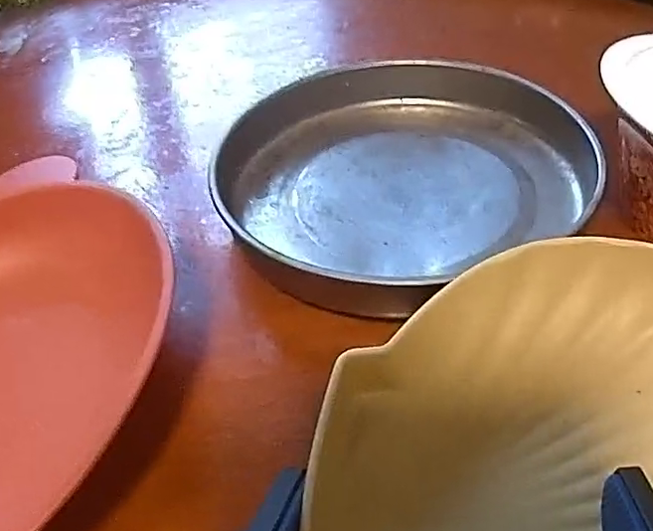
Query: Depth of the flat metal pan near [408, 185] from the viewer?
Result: about 22.5 cm
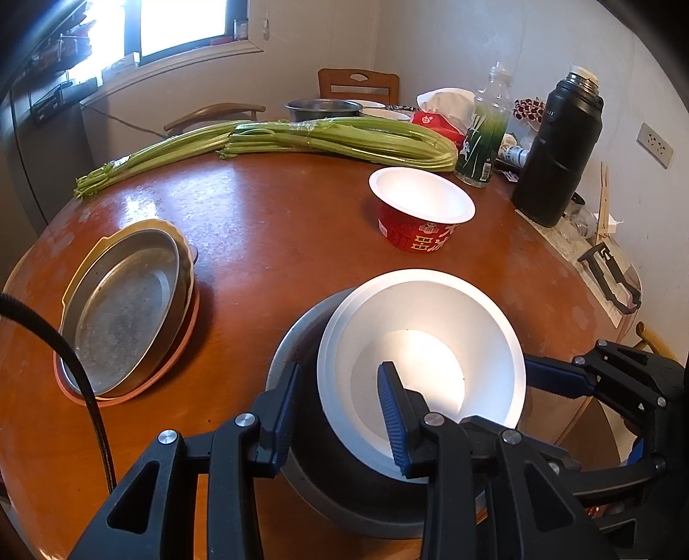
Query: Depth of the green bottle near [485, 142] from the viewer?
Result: about 31.5 cm
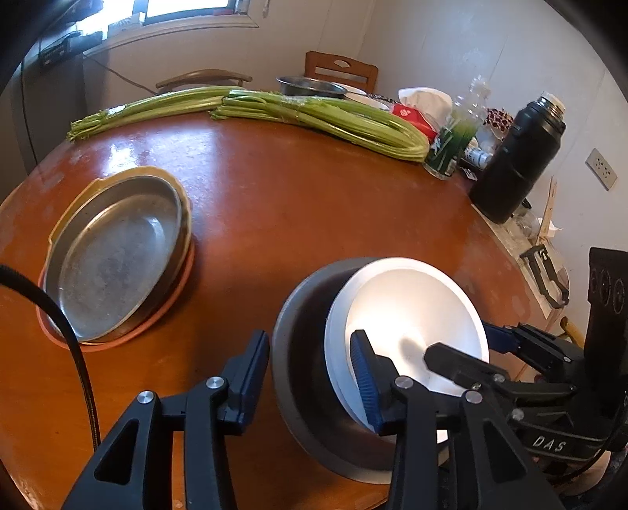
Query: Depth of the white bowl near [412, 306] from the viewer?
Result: about 15.2 cm
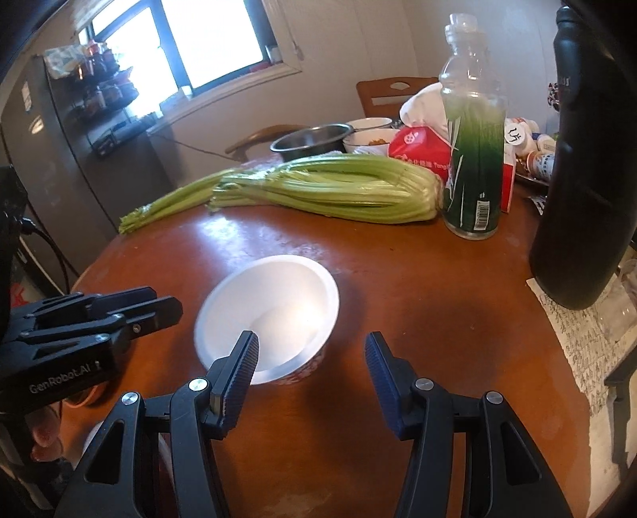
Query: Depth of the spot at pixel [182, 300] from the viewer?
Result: about 27.6 cm
